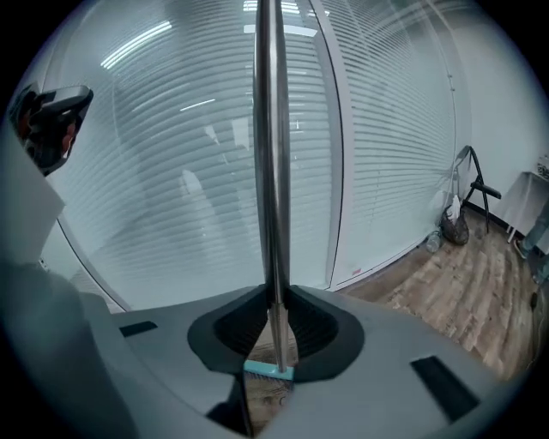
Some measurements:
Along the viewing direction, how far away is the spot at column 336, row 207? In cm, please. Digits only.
35.2
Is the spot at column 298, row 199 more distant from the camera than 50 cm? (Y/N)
N
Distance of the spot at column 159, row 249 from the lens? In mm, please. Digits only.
294
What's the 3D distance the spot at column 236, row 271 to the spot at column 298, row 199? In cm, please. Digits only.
28.3
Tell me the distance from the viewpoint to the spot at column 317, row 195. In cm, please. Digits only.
32.9
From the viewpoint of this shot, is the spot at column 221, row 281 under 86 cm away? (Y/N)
Y
